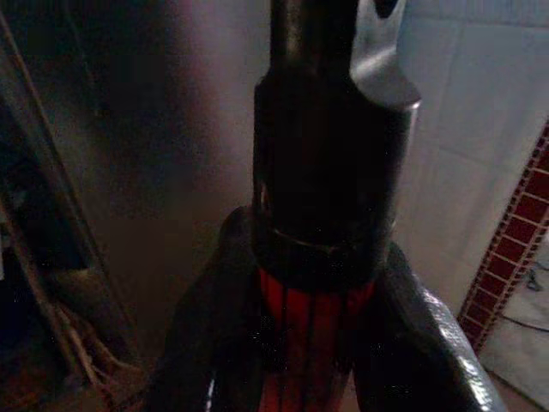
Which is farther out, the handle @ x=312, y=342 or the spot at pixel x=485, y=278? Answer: The spot at pixel x=485, y=278
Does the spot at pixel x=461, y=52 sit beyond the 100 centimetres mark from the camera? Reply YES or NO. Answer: NO
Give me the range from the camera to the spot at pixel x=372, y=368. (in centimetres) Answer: Around 6.4 centimetres
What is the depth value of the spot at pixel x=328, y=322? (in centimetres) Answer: Around 6.2 centimetres
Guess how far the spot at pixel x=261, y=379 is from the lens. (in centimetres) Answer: Around 6.4 centimetres
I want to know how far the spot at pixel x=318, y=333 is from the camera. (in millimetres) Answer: Around 63 millimetres
